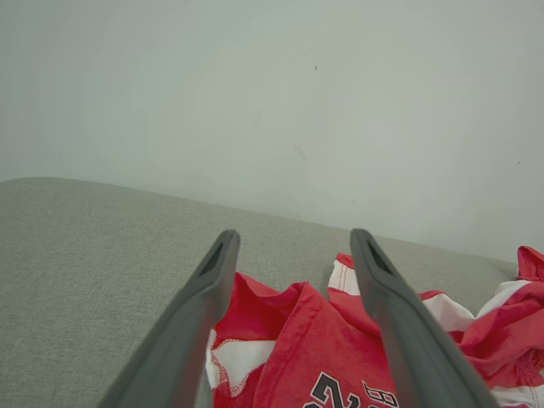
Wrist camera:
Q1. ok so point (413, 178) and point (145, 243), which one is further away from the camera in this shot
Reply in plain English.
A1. I think point (413, 178).

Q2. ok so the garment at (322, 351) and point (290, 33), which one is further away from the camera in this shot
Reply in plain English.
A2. I think point (290, 33).

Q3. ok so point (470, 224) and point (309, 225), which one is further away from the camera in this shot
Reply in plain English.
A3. I think point (470, 224).

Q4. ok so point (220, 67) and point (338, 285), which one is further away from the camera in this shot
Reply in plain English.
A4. I think point (220, 67).

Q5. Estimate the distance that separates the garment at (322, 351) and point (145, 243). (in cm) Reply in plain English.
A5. The distance is about 21.1 cm.

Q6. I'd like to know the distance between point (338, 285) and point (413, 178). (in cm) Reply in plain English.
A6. Straight line: 47.0 cm.

